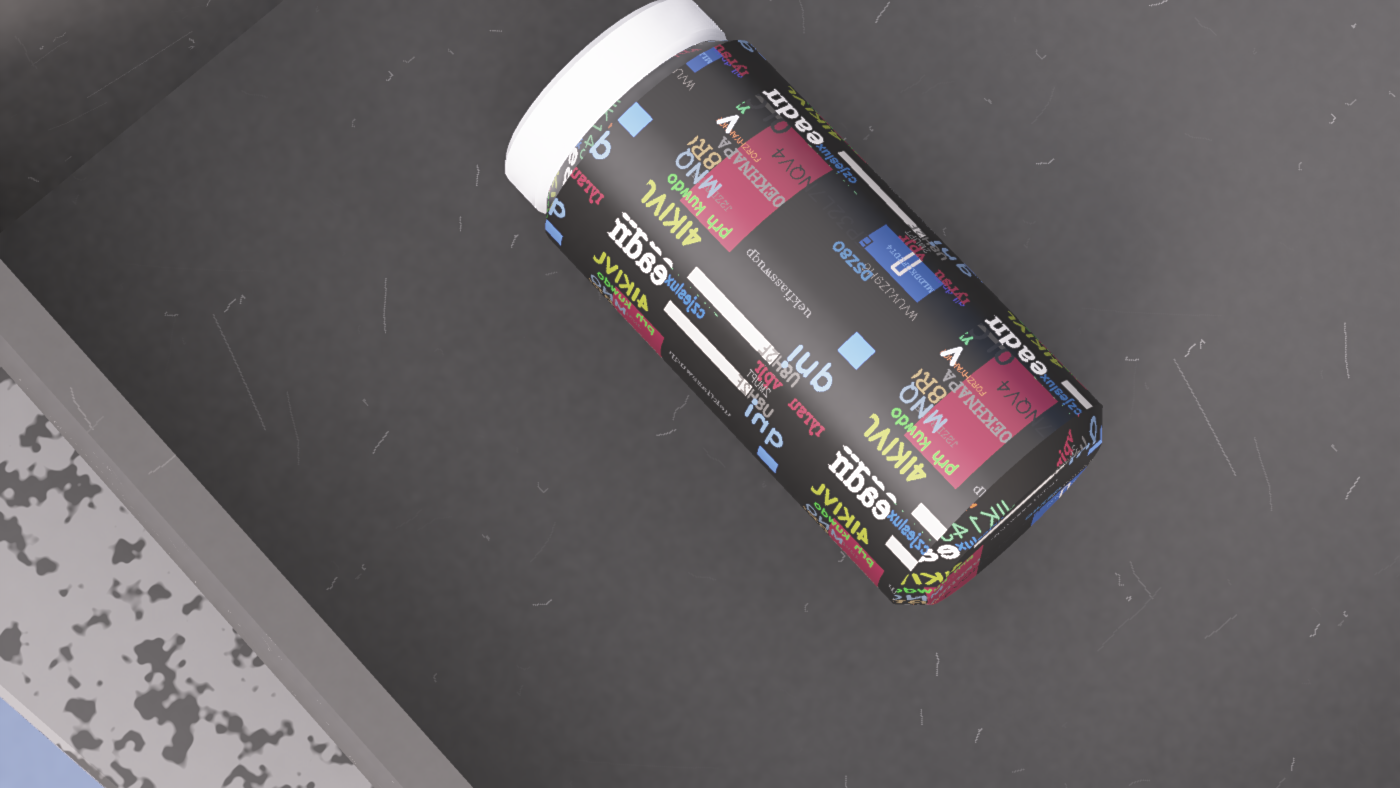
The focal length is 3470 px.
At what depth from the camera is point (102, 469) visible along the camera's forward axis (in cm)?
82.6

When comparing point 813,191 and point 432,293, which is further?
point 432,293

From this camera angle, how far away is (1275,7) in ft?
2.968

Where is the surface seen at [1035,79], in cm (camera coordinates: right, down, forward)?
(8.7, -8.1, 89.9)

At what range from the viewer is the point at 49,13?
31.94 inches

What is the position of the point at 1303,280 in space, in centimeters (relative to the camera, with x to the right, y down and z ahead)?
(15.4, -2.9, 88.4)

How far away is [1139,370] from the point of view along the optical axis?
87.8 cm

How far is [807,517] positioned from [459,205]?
0.121m

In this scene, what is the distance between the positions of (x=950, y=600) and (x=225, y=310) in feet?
0.649

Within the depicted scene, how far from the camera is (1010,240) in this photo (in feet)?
2.912

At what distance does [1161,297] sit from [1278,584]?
0.079 m

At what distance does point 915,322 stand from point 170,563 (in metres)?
0.201

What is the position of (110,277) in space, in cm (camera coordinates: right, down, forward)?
(-15.0, -3.0, 88.6)

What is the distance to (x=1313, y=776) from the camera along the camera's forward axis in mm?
850

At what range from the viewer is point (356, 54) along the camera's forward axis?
902 millimetres

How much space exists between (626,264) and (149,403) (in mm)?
134

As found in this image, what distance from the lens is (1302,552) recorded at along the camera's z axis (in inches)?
34.06

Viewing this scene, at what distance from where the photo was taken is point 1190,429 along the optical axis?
87.4 cm

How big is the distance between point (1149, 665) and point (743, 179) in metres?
0.160
